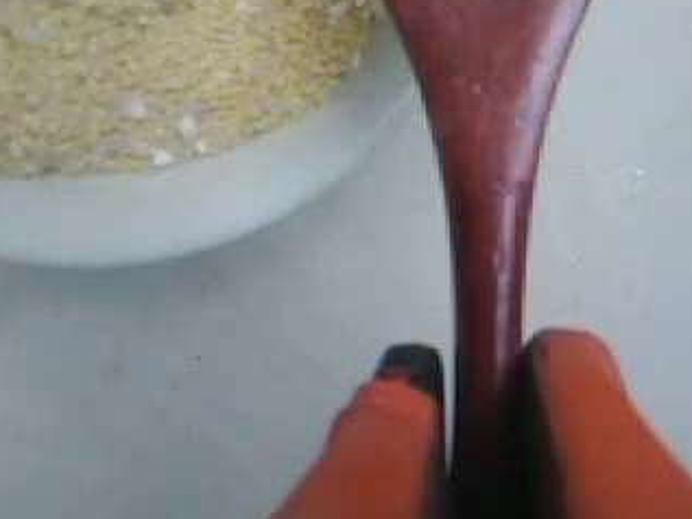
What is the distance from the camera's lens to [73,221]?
162 mm

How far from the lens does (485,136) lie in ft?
0.359

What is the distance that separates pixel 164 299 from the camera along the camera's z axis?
25.0 cm

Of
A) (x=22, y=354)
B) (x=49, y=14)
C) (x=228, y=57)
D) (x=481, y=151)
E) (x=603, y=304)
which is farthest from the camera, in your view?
(x=603, y=304)

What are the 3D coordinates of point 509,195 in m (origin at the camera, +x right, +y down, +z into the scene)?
(0.017, -0.007, 0.110)

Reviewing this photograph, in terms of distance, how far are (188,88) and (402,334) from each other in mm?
151

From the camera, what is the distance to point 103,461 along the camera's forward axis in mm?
264

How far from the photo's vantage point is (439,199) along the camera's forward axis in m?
0.291

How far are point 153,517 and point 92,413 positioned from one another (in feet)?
0.141

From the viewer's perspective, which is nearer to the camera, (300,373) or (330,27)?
(330,27)

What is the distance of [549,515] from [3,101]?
93 mm

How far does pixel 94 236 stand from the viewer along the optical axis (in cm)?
16.4

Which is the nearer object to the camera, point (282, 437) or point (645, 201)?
point (282, 437)

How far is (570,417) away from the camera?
0.327 ft

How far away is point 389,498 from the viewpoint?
87 mm

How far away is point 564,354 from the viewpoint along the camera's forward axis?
11.4 centimetres

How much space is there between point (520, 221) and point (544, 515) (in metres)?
0.029

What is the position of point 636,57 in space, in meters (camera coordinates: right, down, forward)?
(0.088, -0.061, 0.315)

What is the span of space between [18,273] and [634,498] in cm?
16.4

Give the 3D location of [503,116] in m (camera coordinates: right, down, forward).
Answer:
(0.016, -0.015, 0.109)

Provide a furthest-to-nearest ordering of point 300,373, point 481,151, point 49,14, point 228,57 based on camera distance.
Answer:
point 300,373 > point 228,57 > point 49,14 > point 481,151

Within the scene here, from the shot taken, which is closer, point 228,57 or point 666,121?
point 228,57

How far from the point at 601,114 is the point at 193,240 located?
180 mm
